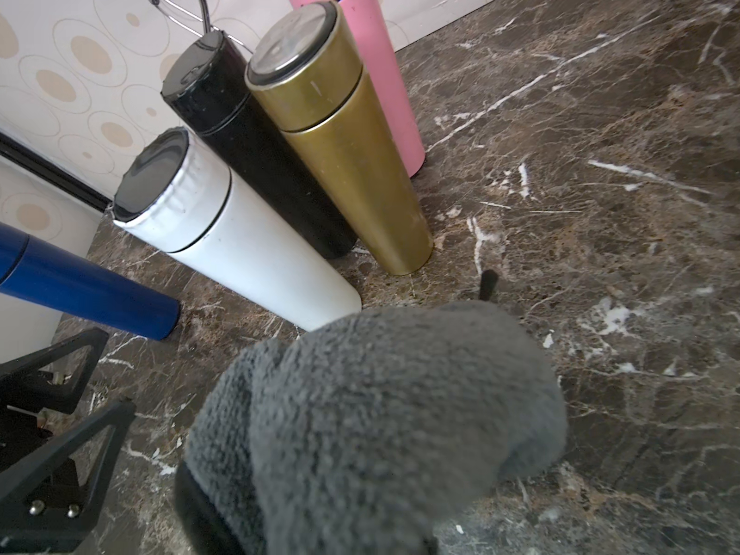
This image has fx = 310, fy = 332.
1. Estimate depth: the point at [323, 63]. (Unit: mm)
That's 152 millimeters.
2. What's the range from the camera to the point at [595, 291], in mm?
Its depth is about 264 millimeters.
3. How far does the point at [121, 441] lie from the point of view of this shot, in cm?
That's 19.3 centimeters.
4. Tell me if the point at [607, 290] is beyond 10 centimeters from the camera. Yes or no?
Yes.
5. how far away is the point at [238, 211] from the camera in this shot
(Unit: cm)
It's roughly 17.8 centimeters from the lens.
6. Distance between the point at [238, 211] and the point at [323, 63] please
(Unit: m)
approx 0.088 meters
